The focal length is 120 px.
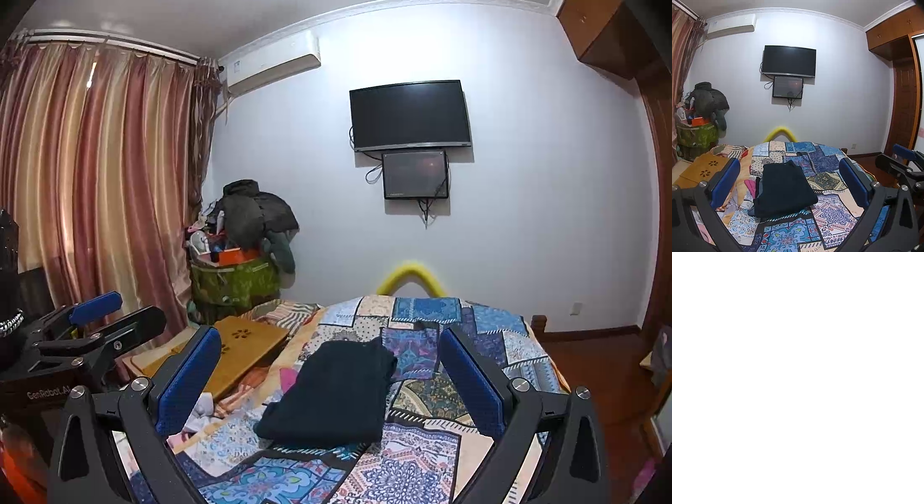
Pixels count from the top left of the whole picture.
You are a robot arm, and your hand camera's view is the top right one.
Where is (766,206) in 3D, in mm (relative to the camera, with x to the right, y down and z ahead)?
(-112, 302, 359)

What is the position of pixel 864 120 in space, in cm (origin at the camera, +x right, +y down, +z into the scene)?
(119.0, -8.8, 188.3)

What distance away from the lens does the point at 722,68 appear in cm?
136.4

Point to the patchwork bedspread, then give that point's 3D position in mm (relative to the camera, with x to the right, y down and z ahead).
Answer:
(830,211), at (134, 338, 373)

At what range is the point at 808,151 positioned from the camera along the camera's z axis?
37.40 inches

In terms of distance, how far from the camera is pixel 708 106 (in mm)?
1144

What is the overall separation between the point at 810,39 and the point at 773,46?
576 millimetres

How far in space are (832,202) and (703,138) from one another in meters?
1.51

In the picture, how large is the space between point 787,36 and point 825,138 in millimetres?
1697

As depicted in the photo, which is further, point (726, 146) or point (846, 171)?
point (726, 146)

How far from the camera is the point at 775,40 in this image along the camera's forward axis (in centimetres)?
139.0

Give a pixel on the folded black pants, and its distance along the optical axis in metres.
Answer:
[784,189], 0.449 metres

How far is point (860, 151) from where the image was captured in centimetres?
202.8

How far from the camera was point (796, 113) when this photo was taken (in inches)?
66.39

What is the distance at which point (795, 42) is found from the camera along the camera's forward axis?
56.60 inches

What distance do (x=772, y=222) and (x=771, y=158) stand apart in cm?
52.4

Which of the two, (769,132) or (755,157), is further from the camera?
(769,132)

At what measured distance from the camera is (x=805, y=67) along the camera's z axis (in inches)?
58.39

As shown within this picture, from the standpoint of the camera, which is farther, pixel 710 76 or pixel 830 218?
pixel 710 76
